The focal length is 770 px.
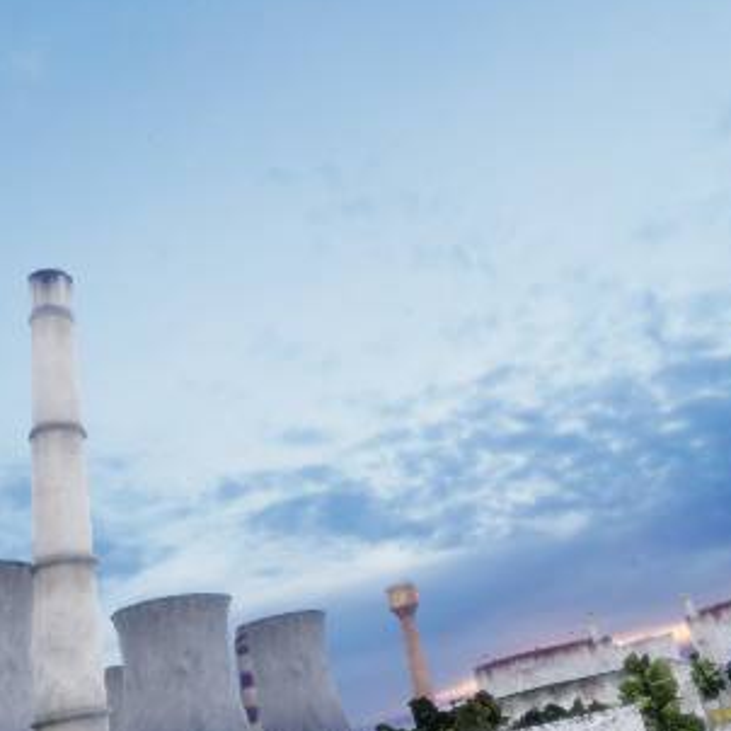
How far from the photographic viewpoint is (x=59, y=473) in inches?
1334

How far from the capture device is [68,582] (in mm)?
31709

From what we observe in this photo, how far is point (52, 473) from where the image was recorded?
33820 mm

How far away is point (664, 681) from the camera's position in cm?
3749

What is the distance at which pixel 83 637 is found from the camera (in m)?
30.9

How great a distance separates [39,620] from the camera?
3108 cm

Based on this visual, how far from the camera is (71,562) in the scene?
105ft

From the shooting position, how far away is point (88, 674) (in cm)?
3034

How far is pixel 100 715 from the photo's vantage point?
98.4ft
